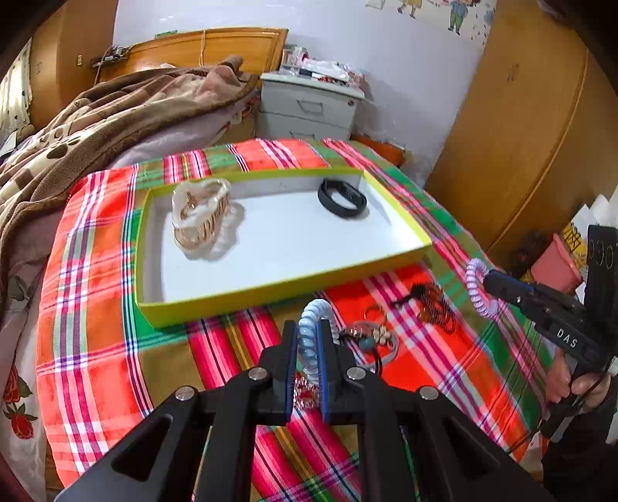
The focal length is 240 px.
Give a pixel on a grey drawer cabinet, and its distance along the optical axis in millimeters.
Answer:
(309,105), 760 millimeters

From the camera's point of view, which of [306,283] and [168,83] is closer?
[306,283]

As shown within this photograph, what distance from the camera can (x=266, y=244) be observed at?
0.737ft

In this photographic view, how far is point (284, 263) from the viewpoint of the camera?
214mm

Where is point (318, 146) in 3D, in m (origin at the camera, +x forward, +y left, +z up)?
(0.396, -0.023, 0.216)

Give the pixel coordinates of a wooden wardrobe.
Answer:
(521,135)

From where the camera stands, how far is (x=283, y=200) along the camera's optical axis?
0.897 feet

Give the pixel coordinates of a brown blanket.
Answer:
(96, 128)

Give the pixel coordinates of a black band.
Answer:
[342,199]

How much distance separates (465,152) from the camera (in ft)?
2.953

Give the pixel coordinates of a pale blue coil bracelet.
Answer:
(311, 332)

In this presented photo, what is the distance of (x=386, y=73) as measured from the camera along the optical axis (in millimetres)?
913

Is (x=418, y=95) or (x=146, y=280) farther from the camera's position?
(x=418, y=95)

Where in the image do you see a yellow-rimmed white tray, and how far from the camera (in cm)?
[270, 287], 16.4 cm

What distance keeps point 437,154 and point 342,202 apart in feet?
4.359

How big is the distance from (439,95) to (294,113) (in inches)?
35.09

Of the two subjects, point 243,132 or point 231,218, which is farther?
point 243,132

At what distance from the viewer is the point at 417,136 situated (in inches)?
44.99

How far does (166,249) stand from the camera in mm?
197

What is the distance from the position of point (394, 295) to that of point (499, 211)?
807 mm

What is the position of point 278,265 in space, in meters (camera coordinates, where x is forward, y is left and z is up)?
(0.212, 0.024, 0.000)

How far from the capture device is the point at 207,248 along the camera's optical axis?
207 mm

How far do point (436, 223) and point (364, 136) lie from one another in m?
0.937
